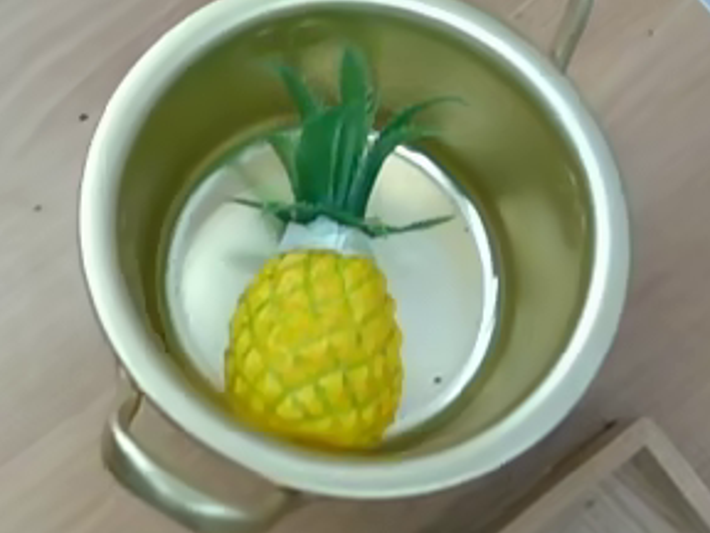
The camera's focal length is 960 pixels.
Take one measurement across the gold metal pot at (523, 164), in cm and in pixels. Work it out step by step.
True size ≈ 16.1 cm
Edges: (85, 266), (619, 185)
Size in the image = √((619 − 85)² + (266 − 185)²) = 540 px
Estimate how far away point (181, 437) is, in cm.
33.6
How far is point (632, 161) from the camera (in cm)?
37.5
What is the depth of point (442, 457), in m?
0.271
